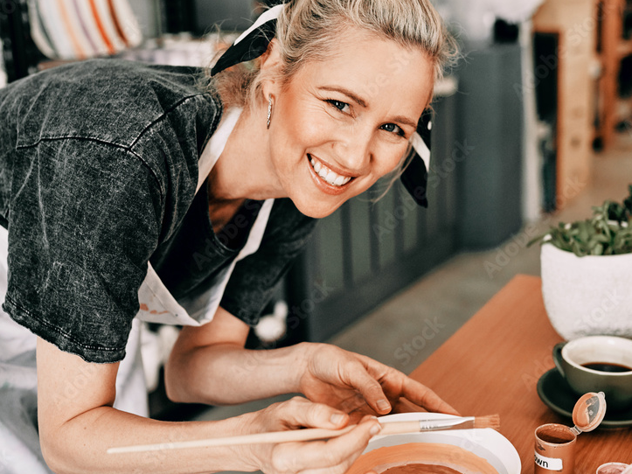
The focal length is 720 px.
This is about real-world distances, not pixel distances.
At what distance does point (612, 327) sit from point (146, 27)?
2.31m

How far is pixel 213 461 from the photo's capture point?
2.76 feet

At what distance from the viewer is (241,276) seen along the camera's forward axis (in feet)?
4.12

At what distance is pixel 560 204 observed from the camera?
423 cm

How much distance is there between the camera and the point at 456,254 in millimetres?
3676

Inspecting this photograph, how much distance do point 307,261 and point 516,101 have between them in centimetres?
170

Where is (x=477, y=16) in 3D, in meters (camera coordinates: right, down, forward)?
(0.82, -1.12, 3.60)

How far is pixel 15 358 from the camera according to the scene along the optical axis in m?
1.14

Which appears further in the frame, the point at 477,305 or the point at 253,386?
the point at 477,305

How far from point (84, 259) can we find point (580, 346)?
2.19ft

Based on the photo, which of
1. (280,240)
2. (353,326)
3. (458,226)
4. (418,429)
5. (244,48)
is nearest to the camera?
(418,429)

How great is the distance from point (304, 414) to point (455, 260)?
115 inches

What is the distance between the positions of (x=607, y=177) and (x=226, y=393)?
13.7 ft

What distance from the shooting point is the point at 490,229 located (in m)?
3.66

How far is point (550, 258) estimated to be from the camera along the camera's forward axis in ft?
3.60

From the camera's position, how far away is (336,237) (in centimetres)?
281

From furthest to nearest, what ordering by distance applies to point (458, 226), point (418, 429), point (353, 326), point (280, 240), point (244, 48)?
point (458, 226) → point (353, 326) → point (280, 240) → point (244, 48) → point (418, 429)

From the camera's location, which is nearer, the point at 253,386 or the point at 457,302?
the point at 253,386

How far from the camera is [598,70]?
506 centimetres

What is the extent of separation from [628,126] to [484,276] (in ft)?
11.2

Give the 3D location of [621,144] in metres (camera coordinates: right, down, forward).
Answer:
(2.40, -0.72, 5.58)

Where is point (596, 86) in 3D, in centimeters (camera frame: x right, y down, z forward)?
(206, -111, 523)

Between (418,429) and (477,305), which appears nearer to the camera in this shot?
(418,429)
